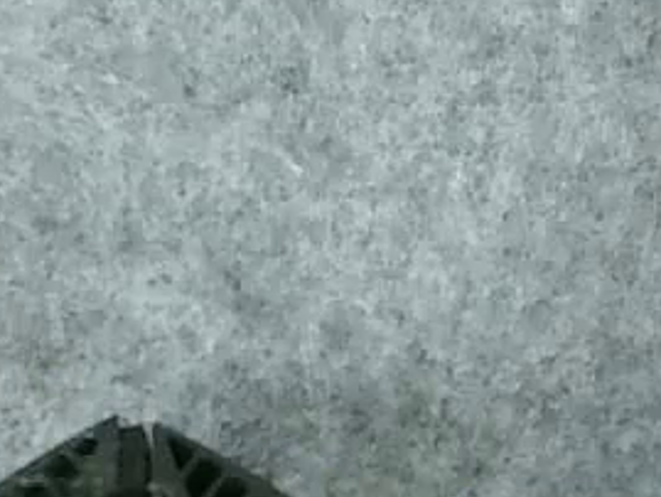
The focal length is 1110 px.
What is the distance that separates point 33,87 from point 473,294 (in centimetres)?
6.2

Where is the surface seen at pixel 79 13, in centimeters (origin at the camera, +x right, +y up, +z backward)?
(-3.2, 3.0, -14.2)

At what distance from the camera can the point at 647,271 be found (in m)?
0.153

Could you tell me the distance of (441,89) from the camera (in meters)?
0.151

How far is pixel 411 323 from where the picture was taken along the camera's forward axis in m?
0.146

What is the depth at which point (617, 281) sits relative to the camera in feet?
0.498

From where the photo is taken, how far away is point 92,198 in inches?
5.49

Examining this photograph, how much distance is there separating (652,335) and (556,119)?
0.031m

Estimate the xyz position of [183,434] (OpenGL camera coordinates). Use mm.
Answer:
(-18, -23, -134)

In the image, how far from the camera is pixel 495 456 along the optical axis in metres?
0.146

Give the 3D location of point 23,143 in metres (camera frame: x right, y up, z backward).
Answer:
(-0.039, 0.013, -0.139)

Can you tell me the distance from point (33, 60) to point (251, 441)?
56mm

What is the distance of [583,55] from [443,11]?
2.0 cm

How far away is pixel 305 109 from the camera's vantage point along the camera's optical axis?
0.146m

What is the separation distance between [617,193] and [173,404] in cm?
6.6

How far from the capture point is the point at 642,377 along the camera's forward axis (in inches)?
5.94

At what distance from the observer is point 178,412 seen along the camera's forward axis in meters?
0.138
